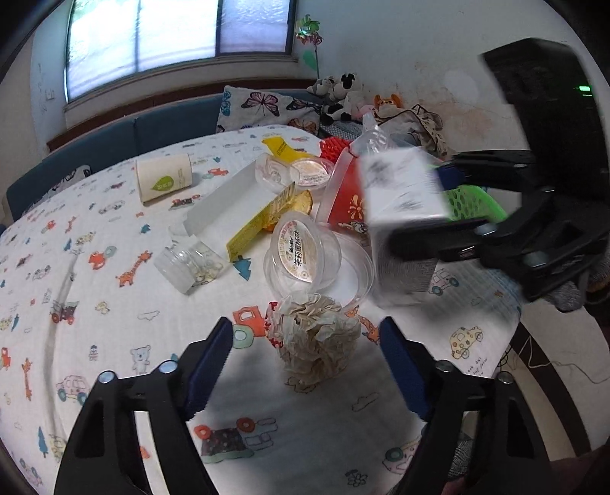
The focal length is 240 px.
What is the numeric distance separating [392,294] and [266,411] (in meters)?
0.11

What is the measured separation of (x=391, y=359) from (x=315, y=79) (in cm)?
196.7

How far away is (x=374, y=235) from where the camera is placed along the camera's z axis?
111mm

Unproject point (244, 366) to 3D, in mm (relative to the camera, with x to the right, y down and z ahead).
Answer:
(-41, 75, 149)

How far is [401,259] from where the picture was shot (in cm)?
10.9

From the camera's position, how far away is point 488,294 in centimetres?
20.6

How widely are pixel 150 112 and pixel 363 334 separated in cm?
137.7

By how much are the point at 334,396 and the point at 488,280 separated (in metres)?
0.23

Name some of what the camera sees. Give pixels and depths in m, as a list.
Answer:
- carton [405,213]: 0.102 m
- crumpled paper ball [316,346]: 0.118 m
- butterfly pillow [262,106]: 1.044 m
- small jar [190,262]: 0.176 m
- yellow wrapper [262,221]: 0.223 m

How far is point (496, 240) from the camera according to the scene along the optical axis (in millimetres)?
73

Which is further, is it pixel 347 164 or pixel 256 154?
pixel 256 154

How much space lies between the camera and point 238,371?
145mm

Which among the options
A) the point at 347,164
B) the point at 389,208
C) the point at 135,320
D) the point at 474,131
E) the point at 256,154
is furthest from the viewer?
the point at 474,131

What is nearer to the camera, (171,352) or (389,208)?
(389,208)

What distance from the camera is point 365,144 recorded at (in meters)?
0.21

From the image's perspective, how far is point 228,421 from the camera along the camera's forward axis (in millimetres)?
119

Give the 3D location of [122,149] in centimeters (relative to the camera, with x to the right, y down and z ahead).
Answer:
(-95.7, -58.4, 86.1)

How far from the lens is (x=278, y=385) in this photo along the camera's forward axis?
141 mm
